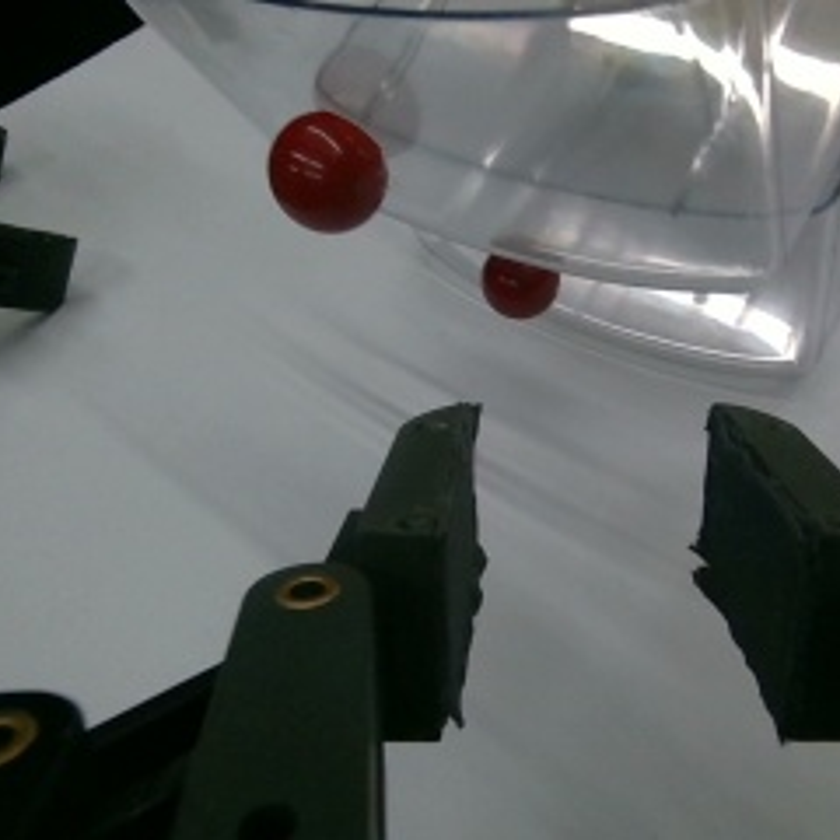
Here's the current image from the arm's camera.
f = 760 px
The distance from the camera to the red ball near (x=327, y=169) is eleven centimetres.
